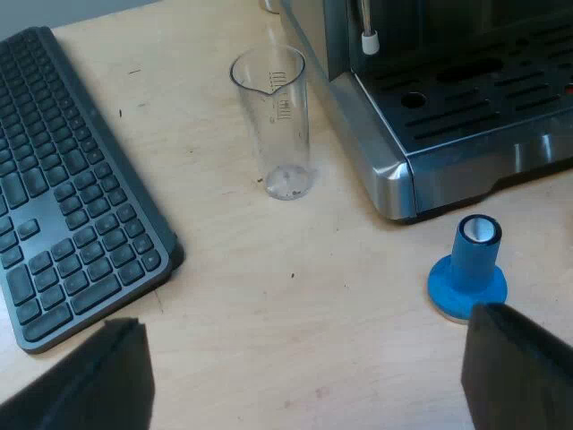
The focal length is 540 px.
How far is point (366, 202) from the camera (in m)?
0.435
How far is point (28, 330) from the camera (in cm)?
38.5
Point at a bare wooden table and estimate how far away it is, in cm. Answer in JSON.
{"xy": [268, 305], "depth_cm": 38.6}
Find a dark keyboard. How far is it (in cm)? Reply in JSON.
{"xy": [72, 178], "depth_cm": 47.3}
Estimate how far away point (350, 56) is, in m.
0.447
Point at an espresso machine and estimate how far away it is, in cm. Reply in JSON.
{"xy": [466, 116], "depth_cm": 40.2}
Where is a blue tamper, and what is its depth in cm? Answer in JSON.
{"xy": [467, 269], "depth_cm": 33.3}
